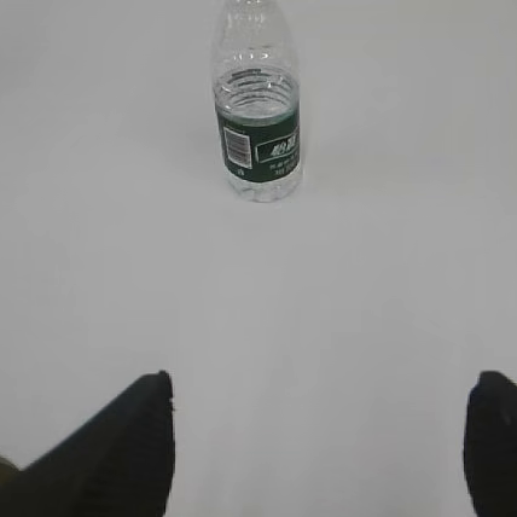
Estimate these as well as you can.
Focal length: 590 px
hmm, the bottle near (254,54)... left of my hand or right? Left
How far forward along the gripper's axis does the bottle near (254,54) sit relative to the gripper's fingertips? ~29.1cm
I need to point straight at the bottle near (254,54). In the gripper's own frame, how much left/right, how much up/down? 3.3cm left / 4.1cm up
